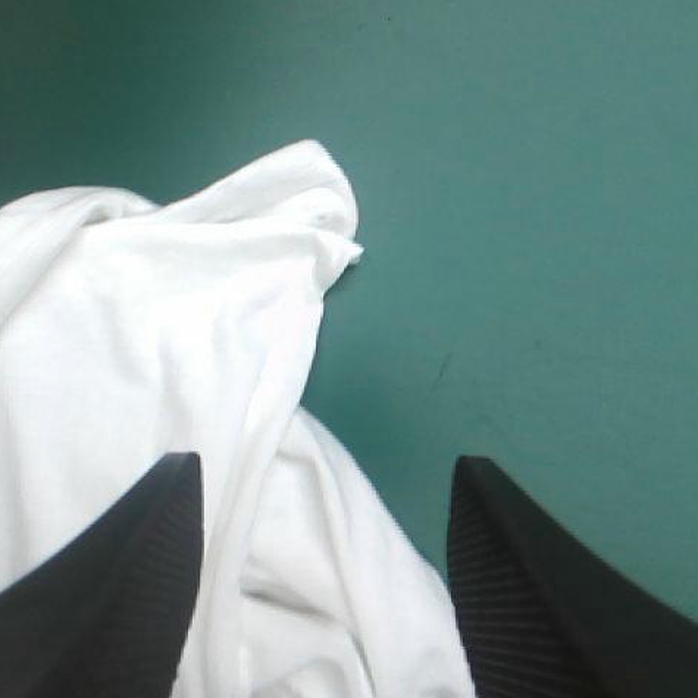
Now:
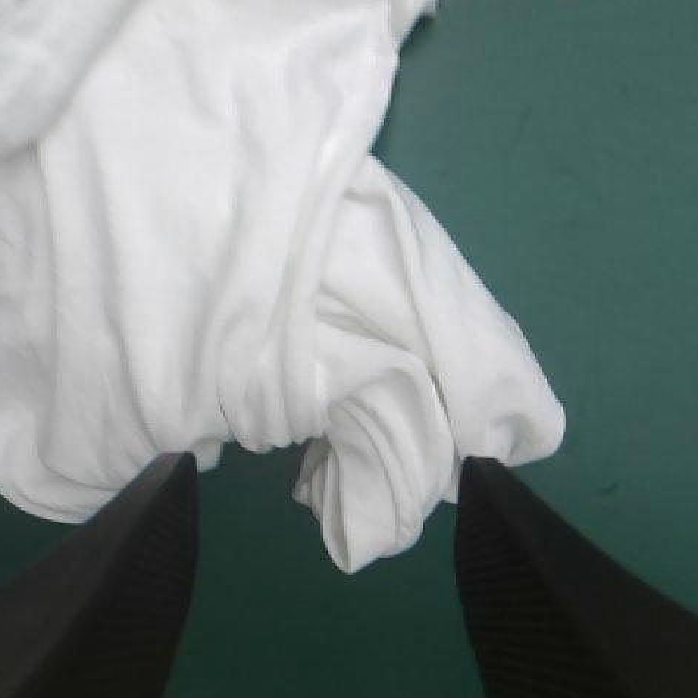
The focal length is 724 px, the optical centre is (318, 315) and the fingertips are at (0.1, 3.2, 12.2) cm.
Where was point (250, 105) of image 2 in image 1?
[176, 364]
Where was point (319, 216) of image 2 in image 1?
[246, 485]
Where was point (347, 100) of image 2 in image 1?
[274, 355]
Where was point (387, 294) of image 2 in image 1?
[313, 563]
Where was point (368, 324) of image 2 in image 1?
[294, 596]
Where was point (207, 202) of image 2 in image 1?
[129, 467]
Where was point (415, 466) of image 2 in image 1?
out of view
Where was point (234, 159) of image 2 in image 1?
[158, 421]
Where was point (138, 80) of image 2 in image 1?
[58, 336]
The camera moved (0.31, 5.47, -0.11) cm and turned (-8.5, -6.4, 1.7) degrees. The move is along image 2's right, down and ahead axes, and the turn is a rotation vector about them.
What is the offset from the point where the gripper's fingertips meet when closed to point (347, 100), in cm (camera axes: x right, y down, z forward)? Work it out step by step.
Match in image 1: (274, 355)
Lens distortion: small
With the camera's turn undone = (274, 355) rotated by (8.5, 6.4, -1.7) degrees = (355, 247)
Disparity in y = 247 - 100 = 147 px
Pixels from centre = 247 - 315 = -68 px
Depth = (focal length * move down - pixels from centre * move ahead) / disparity = (724 * 5.47 - (-68) * (-0.11)) / 147 = (3960.28 - 7.48) / 147 = 3952.8 / 147 = 26.9 cm
Right of the camera = (x - centre x) * depth / focal length = (347 - 318) * 26.9 / 724 = 1.1 cm
Down from the camera = (y - centre y) * depth / focal length = (100 - 315) * 26.9 / 724 = -8.0 cm
From the fingertips = (right, down, depth) - fingertips = (1.1, -8.0, 26.9) - (0.1, 3.2, 12.2) = (1.0, -11.2, 14.7) cm
Between the fingers? no
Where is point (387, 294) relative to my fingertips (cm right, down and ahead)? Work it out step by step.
Match in image 1: (313, 563)
Lens distortion: small
With the camera's turn undone = (313, 563) rotated by (8.5, 6.4, -1.7) degrees = (399, 448)
Disparity in y = 448 - 294 = 154 px
Pixels from centre = 448 - 315 = 133 px
Depth = (focal length * move down - pixels from centre * move ahead) / disparity = (724 * 5.47 - 133 * (-0.11)) / 154 = (3960.28 - (-14.63)) / 154 = 3974.91 / 154 = 25.8 cm
Right of the camera = (x - centre x) * depth / focal length = (387 - 318) * 25.8 / 724 = 2.5 cm
Down from the camera = (y - centre y) * depth / focal length = (294 - 315) * 25.8 / 724 = -0.7 cm
From the fingertips = (right, down, depth) - fingertips = (2.5, -0.7, 25.8) - (0.1, 3.2, 12.2) = (2.4, -3.9, 13.6) cm
Between the fingers? no
